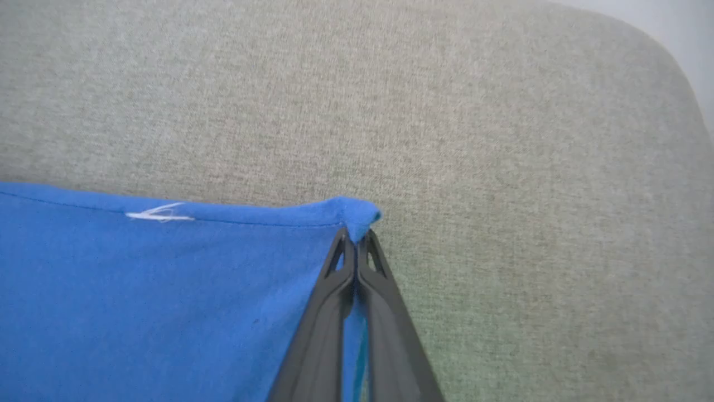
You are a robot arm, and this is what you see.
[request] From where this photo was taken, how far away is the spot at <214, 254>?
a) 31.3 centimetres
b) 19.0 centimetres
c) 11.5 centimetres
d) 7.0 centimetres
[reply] c)
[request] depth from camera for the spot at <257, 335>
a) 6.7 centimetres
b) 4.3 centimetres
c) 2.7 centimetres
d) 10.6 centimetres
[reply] d)
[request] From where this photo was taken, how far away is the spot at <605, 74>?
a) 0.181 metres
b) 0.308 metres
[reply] a)
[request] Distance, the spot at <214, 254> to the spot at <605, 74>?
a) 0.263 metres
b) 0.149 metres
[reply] a)
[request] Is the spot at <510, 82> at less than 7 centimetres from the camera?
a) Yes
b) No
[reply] b)
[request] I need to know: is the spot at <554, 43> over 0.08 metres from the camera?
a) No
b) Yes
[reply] b)
